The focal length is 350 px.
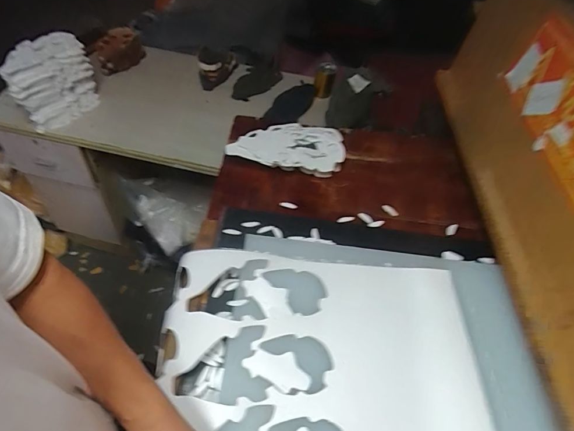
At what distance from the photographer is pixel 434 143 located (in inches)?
33.92

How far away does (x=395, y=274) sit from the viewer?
610 millimetres

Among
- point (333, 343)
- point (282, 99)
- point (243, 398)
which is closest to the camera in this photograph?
point (243, 398)

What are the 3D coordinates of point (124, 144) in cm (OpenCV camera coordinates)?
(-47.2, -20.4, 97.5)

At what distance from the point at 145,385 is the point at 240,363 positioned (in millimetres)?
152

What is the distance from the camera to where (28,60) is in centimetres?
88.8

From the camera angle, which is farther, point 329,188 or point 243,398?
point 329,188

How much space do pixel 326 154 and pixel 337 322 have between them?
38.4 centimetres

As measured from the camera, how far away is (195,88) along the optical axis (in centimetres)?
119.3

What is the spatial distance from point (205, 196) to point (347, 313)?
2.797ft

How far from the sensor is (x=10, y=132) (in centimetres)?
99.7

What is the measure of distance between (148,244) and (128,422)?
3.709 ft

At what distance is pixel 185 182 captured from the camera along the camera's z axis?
1.25 metres

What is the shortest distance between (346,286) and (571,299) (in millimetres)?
299

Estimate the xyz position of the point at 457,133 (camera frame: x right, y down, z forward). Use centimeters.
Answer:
(38.1, -18.4, 83.5)

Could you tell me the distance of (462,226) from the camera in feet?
2.44

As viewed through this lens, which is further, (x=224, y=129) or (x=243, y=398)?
(x=224, y=129)

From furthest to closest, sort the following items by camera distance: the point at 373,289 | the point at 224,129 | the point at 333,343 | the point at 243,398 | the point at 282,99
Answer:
the point at 282,99 > the point at 224,129 > the point at 373,289 > the point at 333,343 > the point at 243,398

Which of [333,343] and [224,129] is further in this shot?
[224,129]

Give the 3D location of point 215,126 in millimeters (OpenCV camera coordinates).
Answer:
(-228, -280, 1092)

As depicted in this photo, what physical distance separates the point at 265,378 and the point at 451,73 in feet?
2.81

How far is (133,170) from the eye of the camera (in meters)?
1.24

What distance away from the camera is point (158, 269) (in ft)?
4.98
